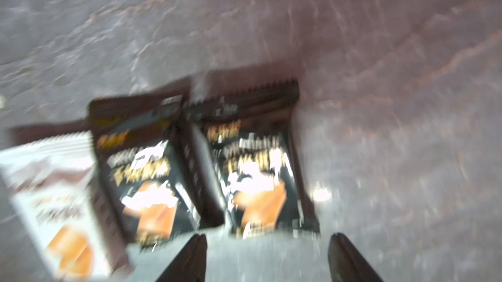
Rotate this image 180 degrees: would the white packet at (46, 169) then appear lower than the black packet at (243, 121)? no
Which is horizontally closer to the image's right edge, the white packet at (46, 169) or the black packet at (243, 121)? the black packet
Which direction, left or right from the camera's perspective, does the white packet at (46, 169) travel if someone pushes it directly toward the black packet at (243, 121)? right
